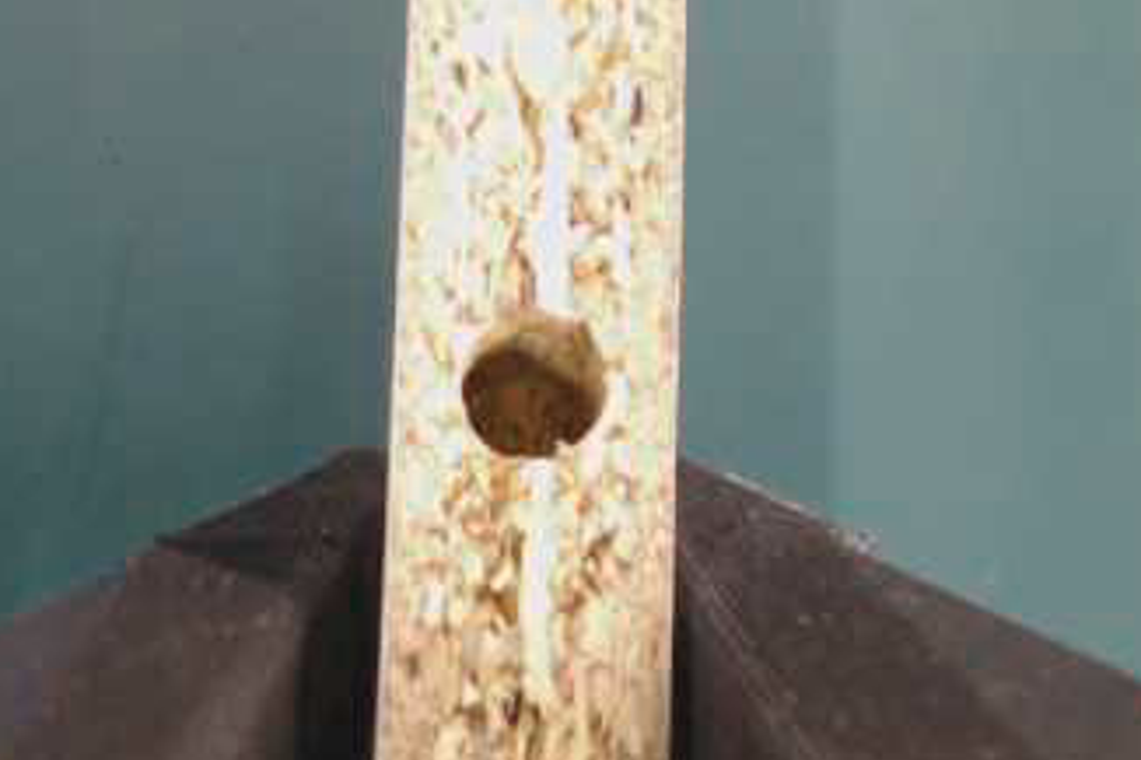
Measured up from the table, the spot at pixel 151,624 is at 6.8 centimetres.
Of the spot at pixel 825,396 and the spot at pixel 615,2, the spot at pixel 615,2 is higher.
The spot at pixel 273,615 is 6.8 centimetres above the table.
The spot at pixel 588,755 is 5.2 centimetres above the table.
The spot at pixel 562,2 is 5.2 centimetres above the table.
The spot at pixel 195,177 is 0.0 centimetres above the table.
